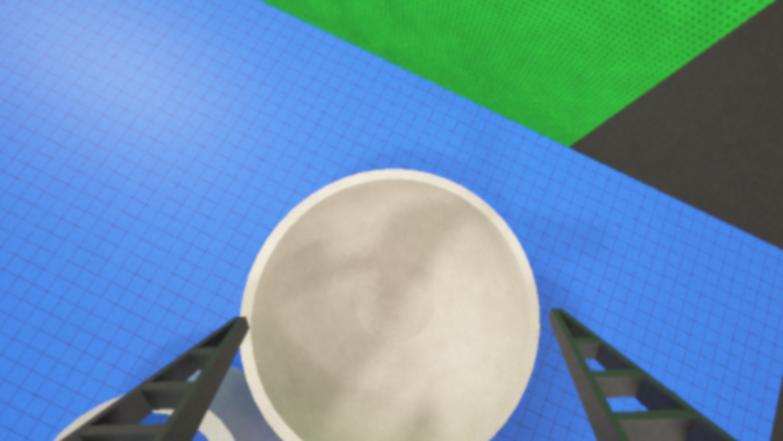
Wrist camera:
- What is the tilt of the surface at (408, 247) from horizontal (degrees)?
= 34
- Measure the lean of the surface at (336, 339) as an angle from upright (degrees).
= 52
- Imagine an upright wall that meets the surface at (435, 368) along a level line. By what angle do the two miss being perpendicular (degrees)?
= 40
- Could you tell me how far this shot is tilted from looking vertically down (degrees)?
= 8
